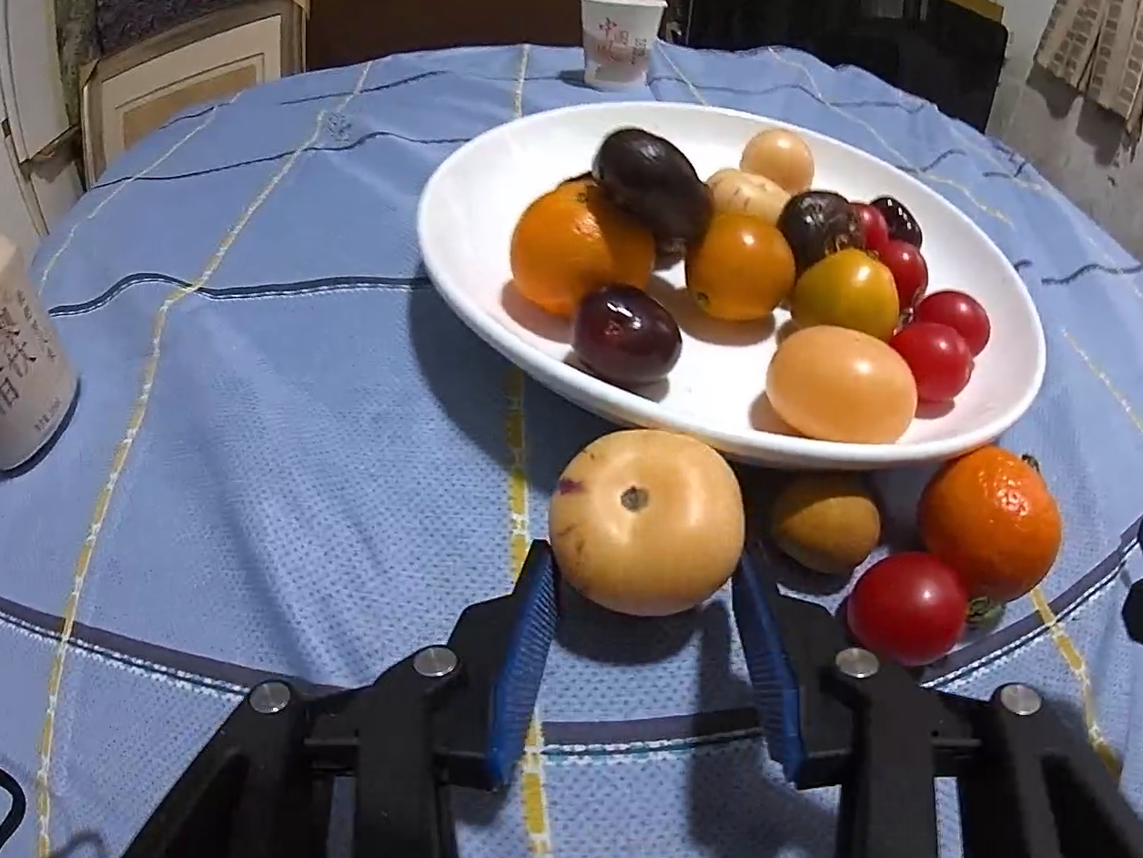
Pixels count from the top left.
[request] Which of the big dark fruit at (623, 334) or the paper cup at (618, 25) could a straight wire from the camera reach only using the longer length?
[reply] the paper cup
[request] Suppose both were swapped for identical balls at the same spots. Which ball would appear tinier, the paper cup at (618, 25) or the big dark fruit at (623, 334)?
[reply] the paper cup
